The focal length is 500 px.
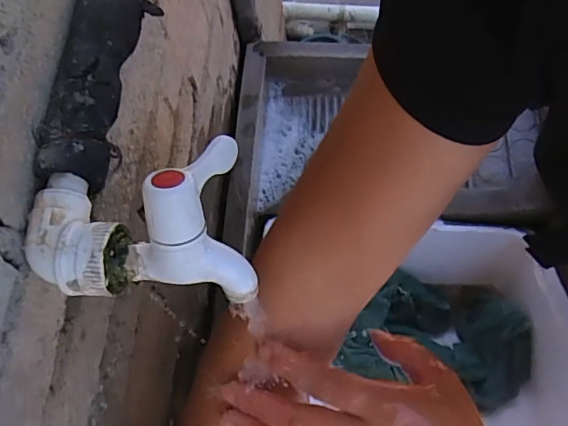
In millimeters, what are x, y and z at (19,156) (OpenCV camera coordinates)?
(-138, -30, 270)

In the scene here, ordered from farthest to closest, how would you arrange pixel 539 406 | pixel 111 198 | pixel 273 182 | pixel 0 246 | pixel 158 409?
pixel 273 182
pixel 539 406
pixel 158 409
pixel 111 198
pixel 0 246

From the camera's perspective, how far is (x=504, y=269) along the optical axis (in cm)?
75.3

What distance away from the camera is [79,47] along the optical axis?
297 mm

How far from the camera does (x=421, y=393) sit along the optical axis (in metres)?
0.291

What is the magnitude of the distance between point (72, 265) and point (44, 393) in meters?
0.095

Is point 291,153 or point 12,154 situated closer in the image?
point 12,154

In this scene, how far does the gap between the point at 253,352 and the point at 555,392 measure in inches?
21.28

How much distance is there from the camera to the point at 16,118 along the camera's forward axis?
10.52 inches

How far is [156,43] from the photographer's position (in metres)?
0.463

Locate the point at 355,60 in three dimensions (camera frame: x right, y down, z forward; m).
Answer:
(0.118, -0.249, 0.807)

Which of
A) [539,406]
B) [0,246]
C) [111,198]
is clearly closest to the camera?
[0,246]

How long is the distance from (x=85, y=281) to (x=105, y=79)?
12.0 centimetres

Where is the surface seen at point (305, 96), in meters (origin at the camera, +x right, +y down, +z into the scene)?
(0.038, -0.202, 0.857)

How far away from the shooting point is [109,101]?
300 mm

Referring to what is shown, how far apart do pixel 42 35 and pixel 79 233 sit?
118 mm

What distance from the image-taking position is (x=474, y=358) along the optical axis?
0.682 m

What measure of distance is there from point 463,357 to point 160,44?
1.823 feet

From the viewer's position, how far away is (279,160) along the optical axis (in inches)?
31.78

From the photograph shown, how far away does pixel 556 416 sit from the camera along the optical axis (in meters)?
0.642

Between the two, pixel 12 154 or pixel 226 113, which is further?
pixel 226 113

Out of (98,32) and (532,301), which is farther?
(532,301)

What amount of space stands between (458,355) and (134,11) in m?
0.597
